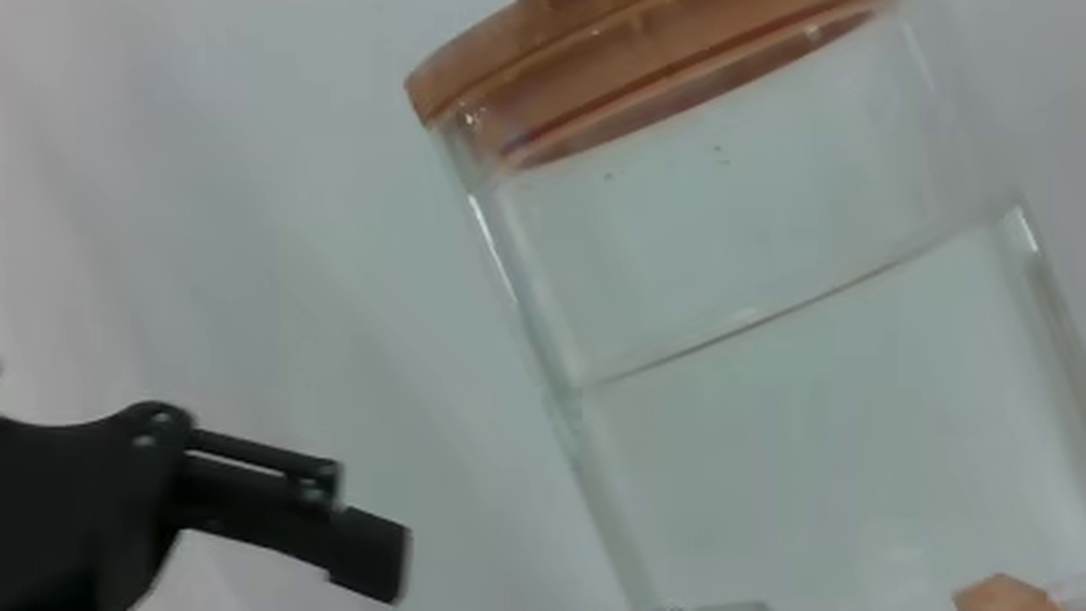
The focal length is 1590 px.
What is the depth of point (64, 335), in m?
1.338
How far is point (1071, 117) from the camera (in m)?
0.567
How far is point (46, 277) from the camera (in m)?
1.325
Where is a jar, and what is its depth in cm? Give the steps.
Pixel: (831, 412)
Endpoints: (552, 404), (1028, 218)
Size in pixels = √((1028 - 552)² + (404 - 218)²) = 511 px
Physical size ≈ 13.8 cm
Distance = focal length × physical size / size in pixels = 1590 × 13.8 / 511 = 42.9 cm
